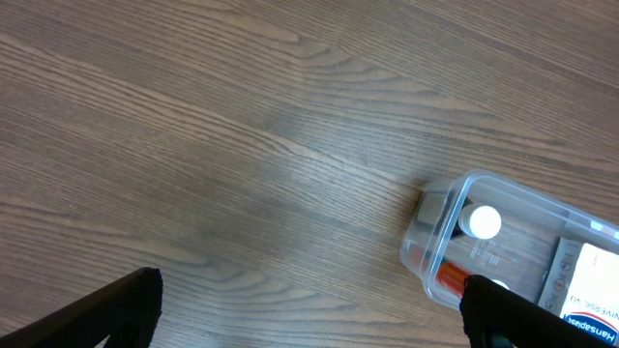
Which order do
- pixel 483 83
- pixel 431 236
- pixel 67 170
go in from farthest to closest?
pixel 483 83, pixel 67 170, pixel 431 236

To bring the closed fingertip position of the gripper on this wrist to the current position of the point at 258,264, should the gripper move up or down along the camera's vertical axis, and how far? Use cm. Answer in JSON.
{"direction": "down", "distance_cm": 7.0}

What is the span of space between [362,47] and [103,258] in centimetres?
38.5

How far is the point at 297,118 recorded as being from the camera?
37.1cm

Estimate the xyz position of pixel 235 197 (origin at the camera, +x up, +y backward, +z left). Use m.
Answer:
(-0.026, -0.362, 0.087)

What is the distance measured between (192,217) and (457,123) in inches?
13.42

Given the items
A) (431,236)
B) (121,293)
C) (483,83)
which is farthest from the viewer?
(483,83)

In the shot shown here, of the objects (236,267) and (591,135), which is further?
(591,135)

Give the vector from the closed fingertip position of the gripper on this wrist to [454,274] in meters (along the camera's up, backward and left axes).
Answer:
(-0.058, -0.195, -0.134)

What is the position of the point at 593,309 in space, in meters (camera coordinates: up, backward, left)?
(-0.158, -0.364, -0.330)

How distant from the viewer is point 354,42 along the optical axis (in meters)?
0.38

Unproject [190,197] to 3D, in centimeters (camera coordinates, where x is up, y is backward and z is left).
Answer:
(-2.6, -35.7, 13.7)

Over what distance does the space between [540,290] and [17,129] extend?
25.73 inches

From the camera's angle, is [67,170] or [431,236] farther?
[67,170]

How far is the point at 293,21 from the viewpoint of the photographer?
37.1cm

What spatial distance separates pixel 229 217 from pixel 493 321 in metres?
0.32

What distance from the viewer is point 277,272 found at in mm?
368

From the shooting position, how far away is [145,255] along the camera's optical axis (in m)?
0.35

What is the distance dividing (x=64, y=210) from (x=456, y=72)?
48.8 centimetres

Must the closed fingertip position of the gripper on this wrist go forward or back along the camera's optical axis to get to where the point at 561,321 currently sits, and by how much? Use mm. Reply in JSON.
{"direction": "back", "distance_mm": 29}

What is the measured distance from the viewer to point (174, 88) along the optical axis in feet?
1.17

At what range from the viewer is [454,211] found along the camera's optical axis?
28.8 centimetres

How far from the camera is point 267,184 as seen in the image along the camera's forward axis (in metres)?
0.37

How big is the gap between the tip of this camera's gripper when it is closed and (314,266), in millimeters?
287

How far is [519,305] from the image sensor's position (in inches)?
2.83

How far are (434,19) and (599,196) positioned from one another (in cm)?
32.3

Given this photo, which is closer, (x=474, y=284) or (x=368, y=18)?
(x=474, y=284)
